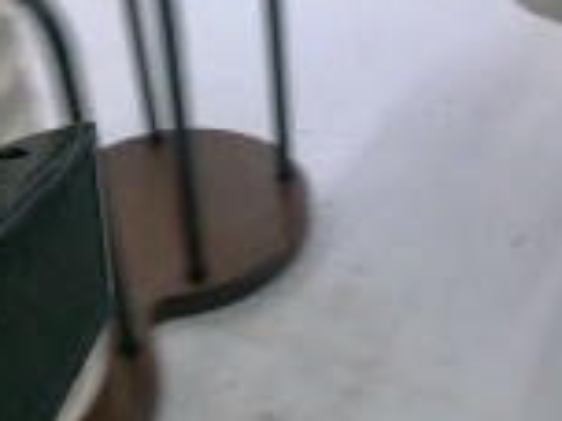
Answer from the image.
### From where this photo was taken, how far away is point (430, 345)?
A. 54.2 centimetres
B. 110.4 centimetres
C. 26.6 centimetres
C

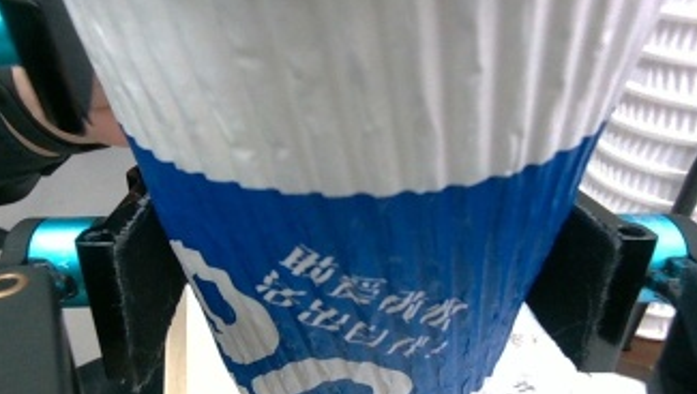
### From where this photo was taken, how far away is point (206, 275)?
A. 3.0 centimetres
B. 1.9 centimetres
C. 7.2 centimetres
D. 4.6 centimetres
C

